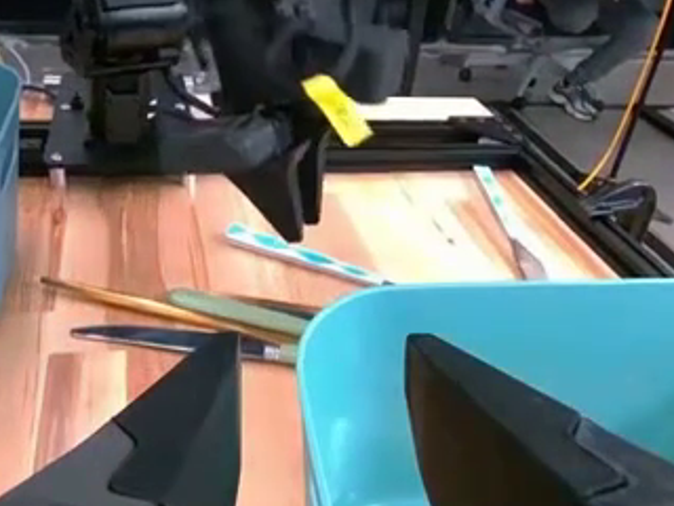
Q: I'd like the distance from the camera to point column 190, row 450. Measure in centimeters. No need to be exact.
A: Around 7 centimeters.
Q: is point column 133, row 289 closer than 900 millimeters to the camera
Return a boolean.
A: True
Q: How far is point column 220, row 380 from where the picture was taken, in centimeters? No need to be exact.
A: Around 8 centimeters.
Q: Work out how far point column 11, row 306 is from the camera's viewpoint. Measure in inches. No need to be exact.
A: Around 16 inches.
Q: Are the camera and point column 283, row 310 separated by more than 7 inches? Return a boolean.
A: True
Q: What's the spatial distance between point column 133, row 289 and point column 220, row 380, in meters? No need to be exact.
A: Around 0.37 meters.
